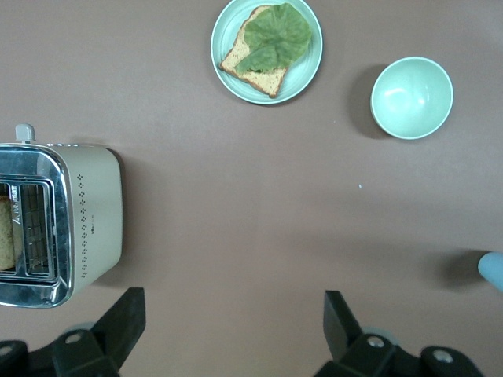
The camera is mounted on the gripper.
Question: From the jaws, how far left or right is the toaster at 61,190?
A) 26.6 centimeters to the right
B) 26.6 centimeters to the left
Answer: B) 26.6 centimeters to the left

Question: would 10 centimeters of forward travel leave the gripper short of the toaster at 61,190
A) No
B) Yes
Answer: B) Yes

Question: Vertical offset of the toaster at 61,190 w.r.t. gripper axis, tool frame.
A) 4.0 centimeters down
B) 4.0 centimeters up
Answer: B) 4.0 centimeters up

